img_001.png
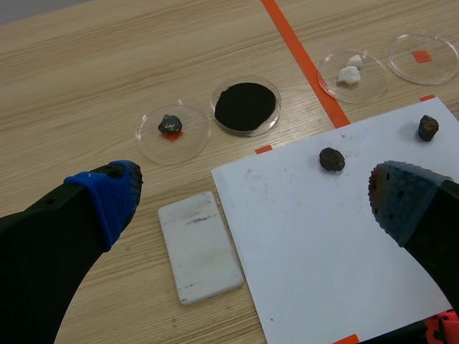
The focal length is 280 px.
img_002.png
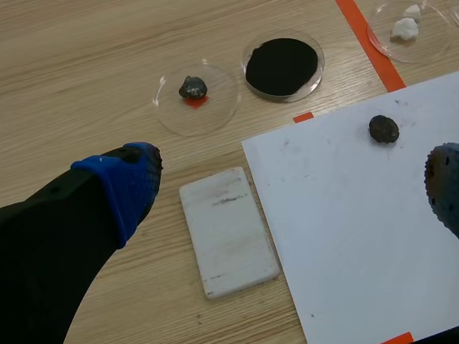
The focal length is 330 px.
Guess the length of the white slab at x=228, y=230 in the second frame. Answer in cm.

Approximately 10.2 centimetres

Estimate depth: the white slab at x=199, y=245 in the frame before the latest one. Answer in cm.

Approximately 28.5 centimetres

